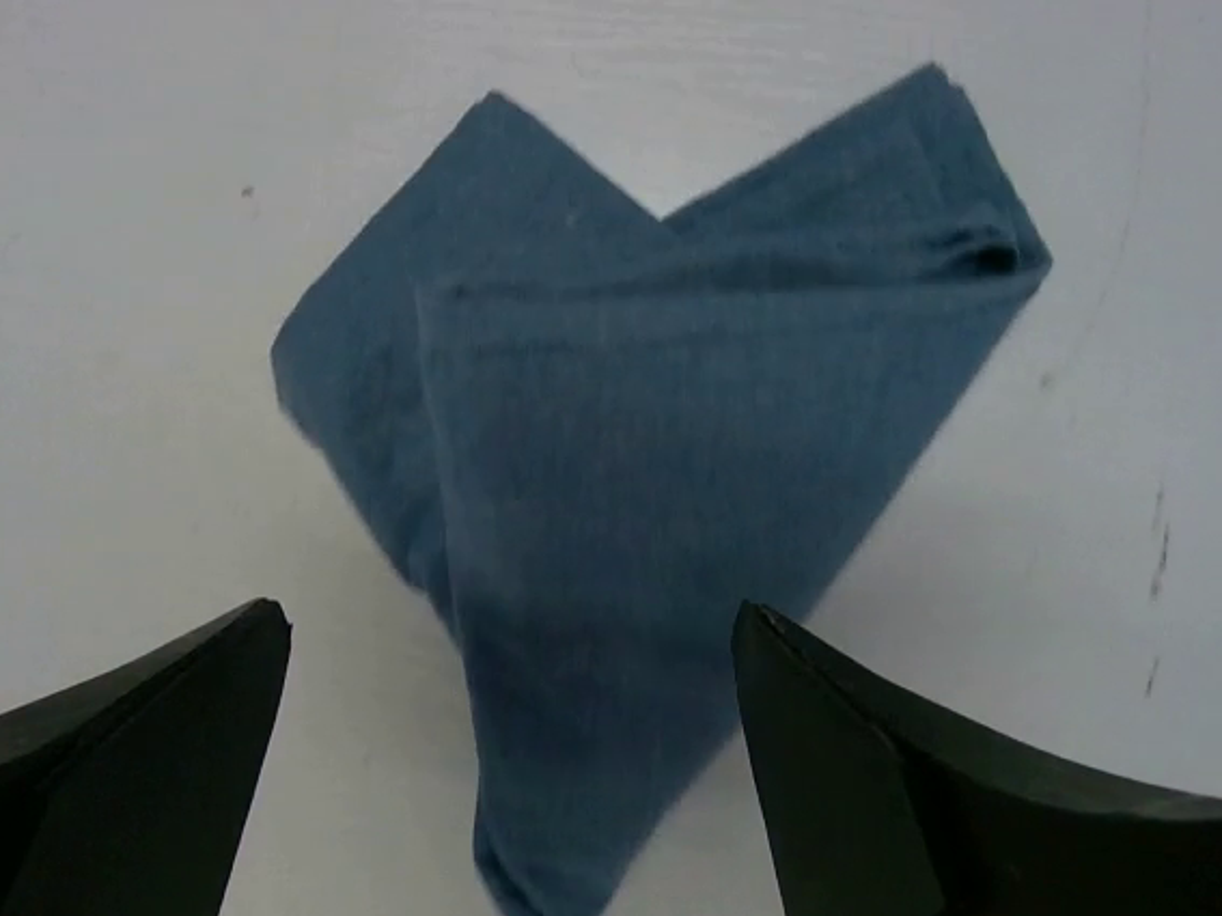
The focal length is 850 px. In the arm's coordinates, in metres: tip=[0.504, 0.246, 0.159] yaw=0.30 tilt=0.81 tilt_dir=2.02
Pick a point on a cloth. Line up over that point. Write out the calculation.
Cloth: at (608, 421)
Going straight down, the gripper lands at: (580, 552)
Error right in the picture ≈ 0.008 m
Error up in the picture ≈ 0.039 m
Picture right, in the arm's axes = (cos(yaw), sin(yaw)) = (cos(0.30), sin(0.30)) = (0.955, 0.296)
Picture up, in the arm's axes = (-sin(yaw), cos(yaw)) = (-0.296, 0.955)
Move = error right × picture right + error up × picture up = 0.008 × (0.955, 0.296) + 0.039 × (-0.296, 0.955) = (-0.004, 0.040) m
New position = tip + move = (0.504, 0.246) + (-0.004, 0.040) = (0.500, 0.286) m
Distance to move = √((-0.004)² + 0.040²) = 0.040 m
Lined up before the move (within 0.02 m)? 0.040 ≥ 0.02, so no
